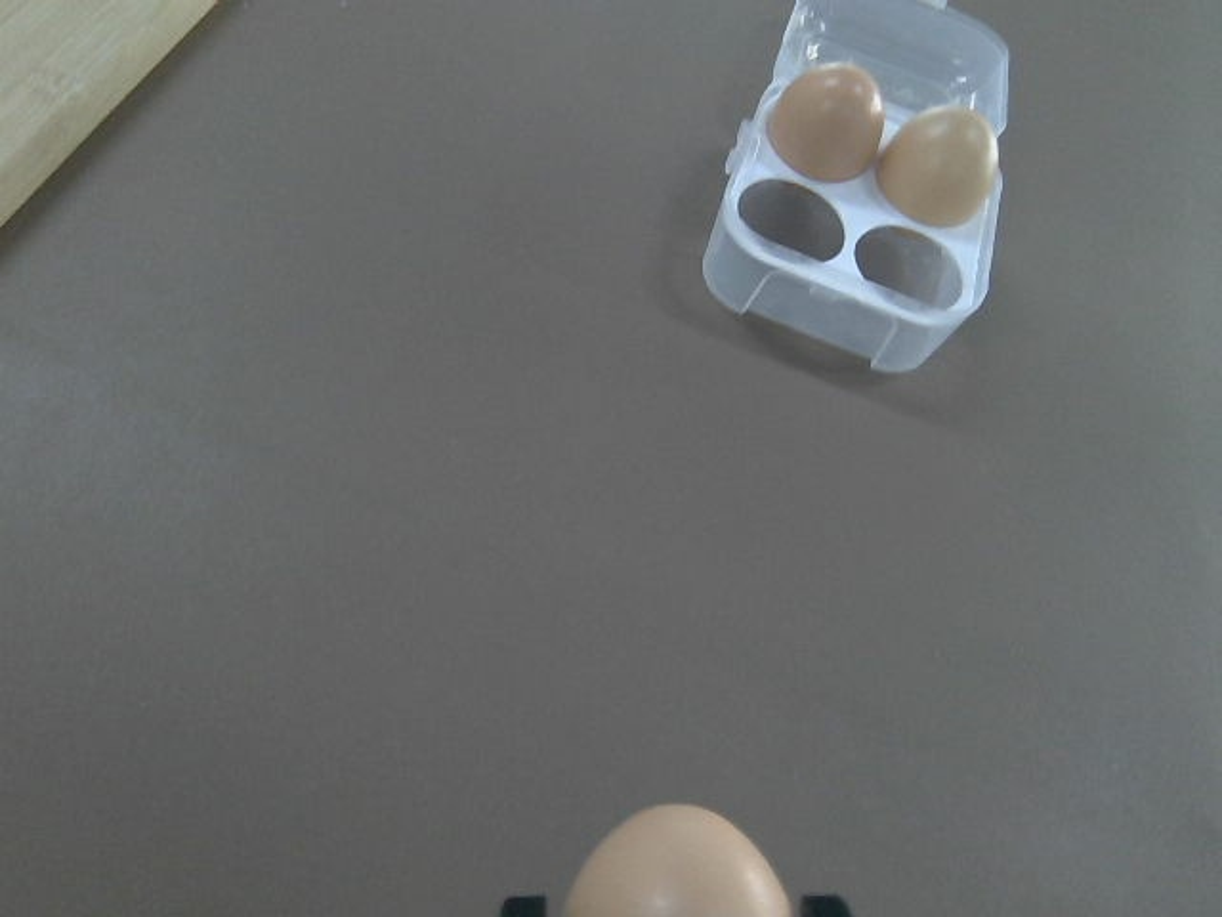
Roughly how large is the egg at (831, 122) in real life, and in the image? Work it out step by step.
Physical span ≈ 4.2 cm
Endpoints: (768, 122), (883, 122)
Span in the image = 883 - 768 = 115 px
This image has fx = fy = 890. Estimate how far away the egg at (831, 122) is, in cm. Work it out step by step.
Distance from the camera = focal length · physical span / span in the image = 890 · 4.2 / 115 = 32.5 cm
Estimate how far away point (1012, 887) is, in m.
0.253
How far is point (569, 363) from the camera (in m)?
0.312
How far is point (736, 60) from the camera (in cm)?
41.6
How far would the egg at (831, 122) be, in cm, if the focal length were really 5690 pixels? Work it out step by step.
Distance from the camera = focal length · physical span / span in the image = 5690 · 4.2 / 115 = 207.8 cm
